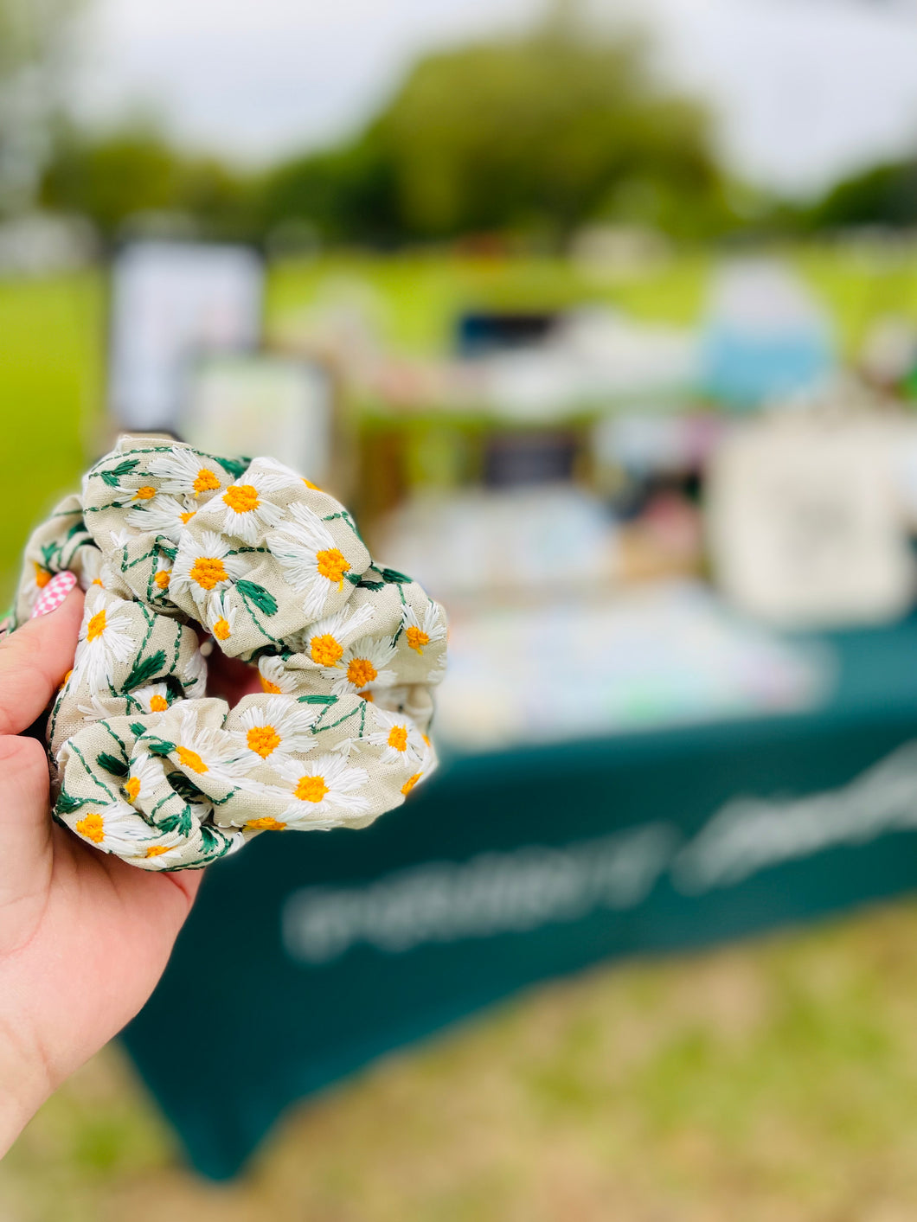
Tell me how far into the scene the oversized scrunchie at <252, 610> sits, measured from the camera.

Somewhere near 35.2 cm.

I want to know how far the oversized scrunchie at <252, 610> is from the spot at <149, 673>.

Somewhere around 3.9 cm.

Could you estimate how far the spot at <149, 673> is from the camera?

36.1 cm from the camera.

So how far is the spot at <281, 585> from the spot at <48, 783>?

Just about 9.4 cm.

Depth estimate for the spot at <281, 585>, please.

Close to 35.4 cm.

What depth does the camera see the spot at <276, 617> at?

Depth: 35.1 cm.

